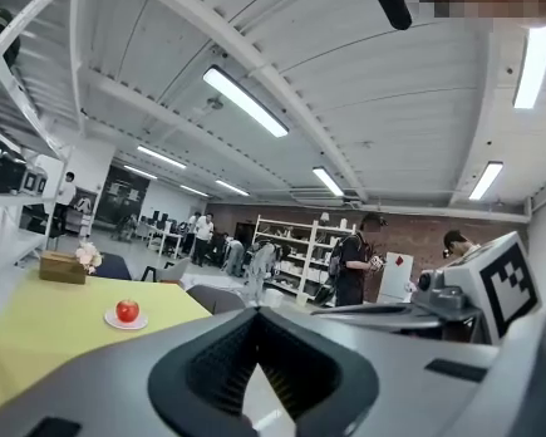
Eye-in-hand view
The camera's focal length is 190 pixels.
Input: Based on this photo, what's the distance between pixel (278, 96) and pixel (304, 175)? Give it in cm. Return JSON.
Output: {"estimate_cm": 257.0}
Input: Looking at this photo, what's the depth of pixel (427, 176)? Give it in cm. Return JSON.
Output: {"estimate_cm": 292.6}
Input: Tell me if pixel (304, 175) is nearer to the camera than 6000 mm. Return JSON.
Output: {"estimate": true}
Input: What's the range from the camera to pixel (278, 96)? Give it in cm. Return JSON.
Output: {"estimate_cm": 184.8}
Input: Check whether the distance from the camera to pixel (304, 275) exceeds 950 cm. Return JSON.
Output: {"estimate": false}
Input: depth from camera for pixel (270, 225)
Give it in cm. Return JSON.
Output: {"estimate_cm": 552.8}
